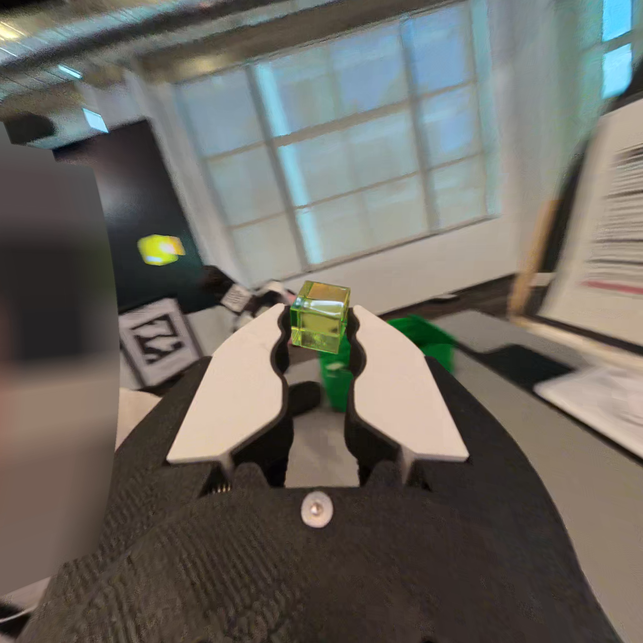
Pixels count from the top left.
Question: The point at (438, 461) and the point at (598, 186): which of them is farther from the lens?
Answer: point at (598, 186)

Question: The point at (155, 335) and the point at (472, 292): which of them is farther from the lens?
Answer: point at (472, 292)

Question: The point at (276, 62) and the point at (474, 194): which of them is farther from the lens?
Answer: point at (474, 194)

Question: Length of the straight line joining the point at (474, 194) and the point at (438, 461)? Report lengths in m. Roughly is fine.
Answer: 3.8

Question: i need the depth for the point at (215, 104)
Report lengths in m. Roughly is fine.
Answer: 2.6

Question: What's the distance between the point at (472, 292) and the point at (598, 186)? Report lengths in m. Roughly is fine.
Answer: 3.1

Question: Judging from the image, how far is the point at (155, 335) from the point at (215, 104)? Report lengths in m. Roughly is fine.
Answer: 2.7

